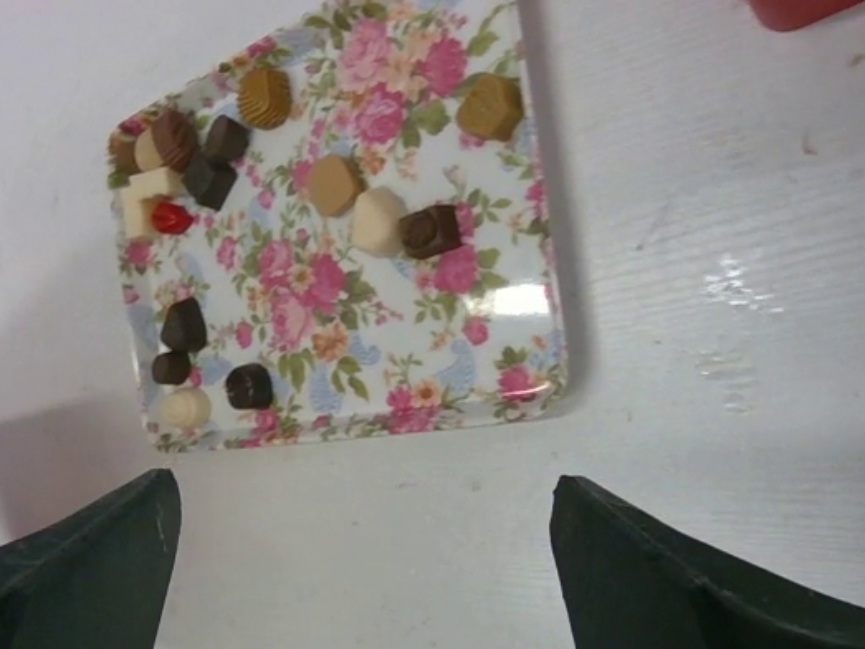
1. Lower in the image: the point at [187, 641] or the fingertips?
the point at [187, 641]
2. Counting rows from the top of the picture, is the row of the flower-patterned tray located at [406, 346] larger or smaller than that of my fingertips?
smaller
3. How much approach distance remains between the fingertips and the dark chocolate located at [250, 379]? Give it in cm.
roughly 18.6 centimeters
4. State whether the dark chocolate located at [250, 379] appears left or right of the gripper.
left
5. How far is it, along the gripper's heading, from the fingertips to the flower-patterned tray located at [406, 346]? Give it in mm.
roughly 166 millimeters
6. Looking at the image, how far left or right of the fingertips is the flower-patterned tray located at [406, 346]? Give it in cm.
1.7 centimeters right
